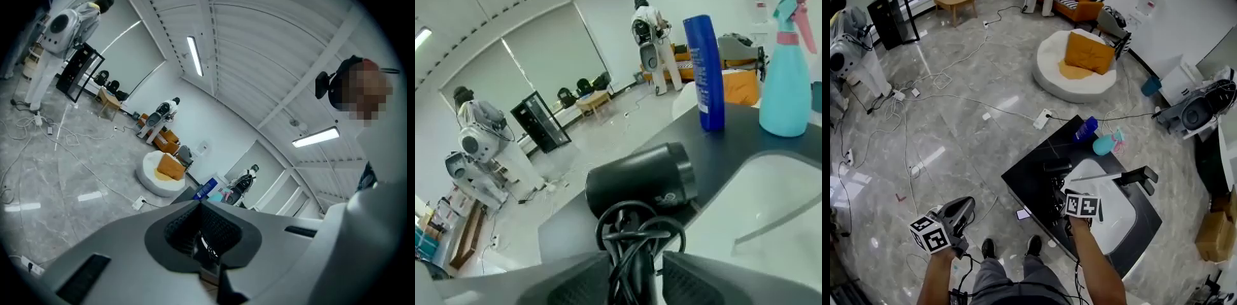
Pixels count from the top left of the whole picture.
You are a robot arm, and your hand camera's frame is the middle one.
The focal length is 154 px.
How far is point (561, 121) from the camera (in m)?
3.58
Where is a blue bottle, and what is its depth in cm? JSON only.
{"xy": [704, 71], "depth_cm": 18.2}
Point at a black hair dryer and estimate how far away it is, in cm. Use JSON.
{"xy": [641, 182], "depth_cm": 15.0}
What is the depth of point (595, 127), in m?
2.84
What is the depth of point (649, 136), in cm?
183.9
